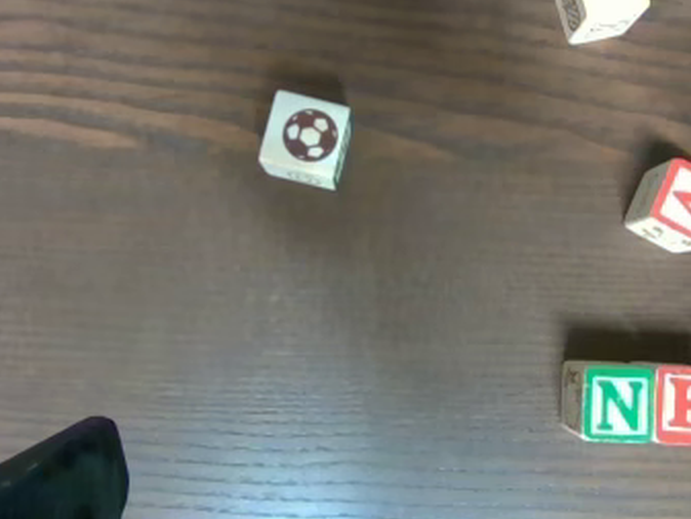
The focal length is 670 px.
If the hand keeps moving straight where it points, how far until the fingertips are level with the red-faced cube at (675, 218)? (Unit: centimeters)
Answer:
18.0 cm.
Could you work out how far sideways the hand must move to line up with the red-faced cube at (675, 218)? (Unit: centimeters)
Answer:
Right: 9.8 cm.
